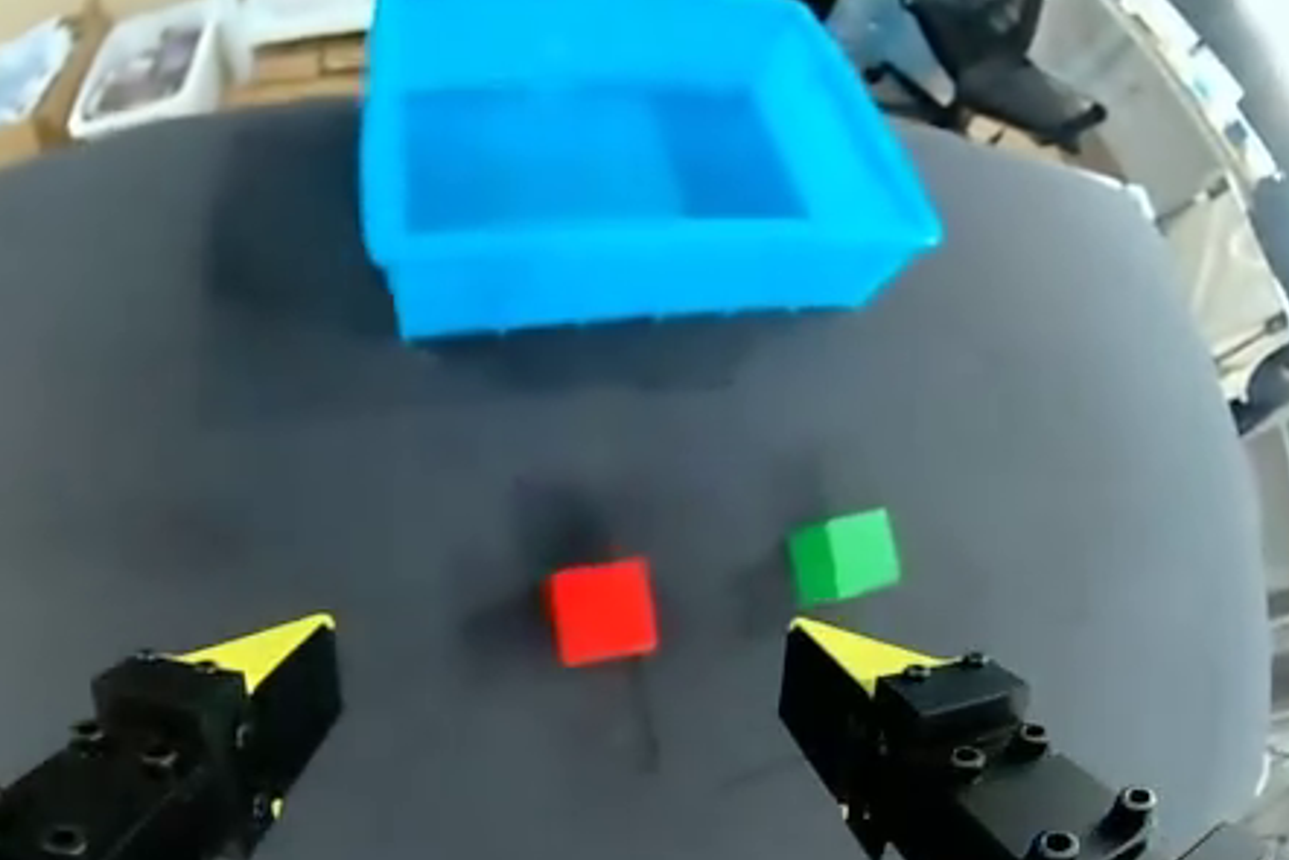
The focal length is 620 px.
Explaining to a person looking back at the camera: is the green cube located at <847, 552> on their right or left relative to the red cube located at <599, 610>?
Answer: Left.
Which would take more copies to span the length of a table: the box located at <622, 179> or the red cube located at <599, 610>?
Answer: The red cube.
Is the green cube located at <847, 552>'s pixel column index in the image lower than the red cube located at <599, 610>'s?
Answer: No.
